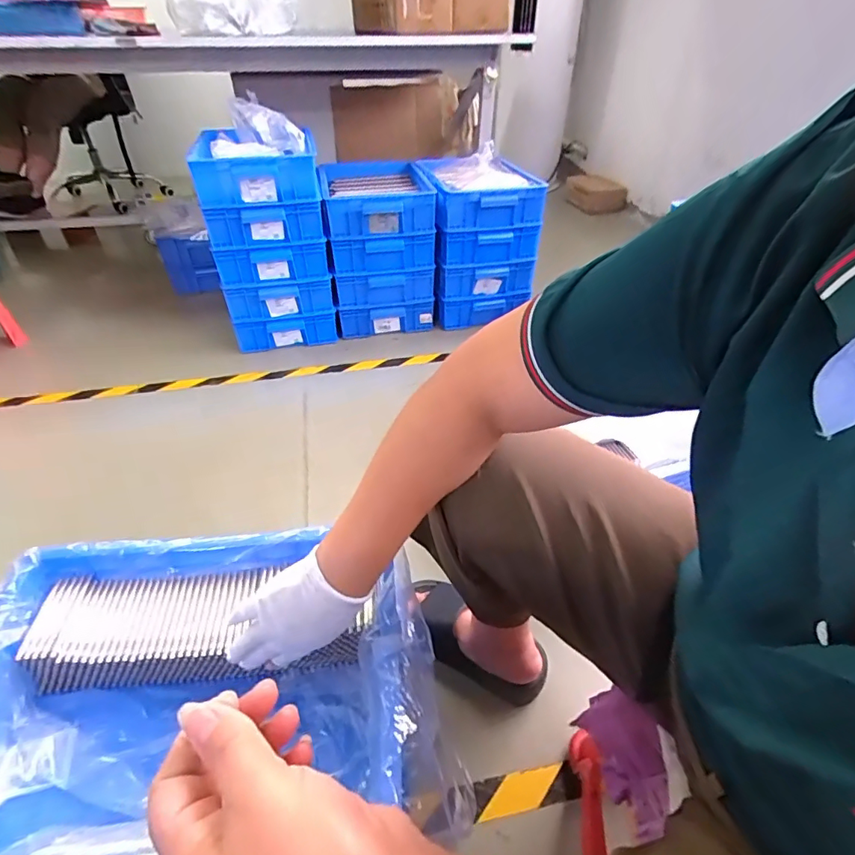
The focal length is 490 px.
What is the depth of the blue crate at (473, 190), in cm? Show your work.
Edge pixels: (433, 186), (547, 186)
True size ≈ 35.8 cm
Size in the image = 547 - 433 = 114 px
Depth = focal length × true size / size in the image = 490 × 35.8 / 114 = 153.9 cm
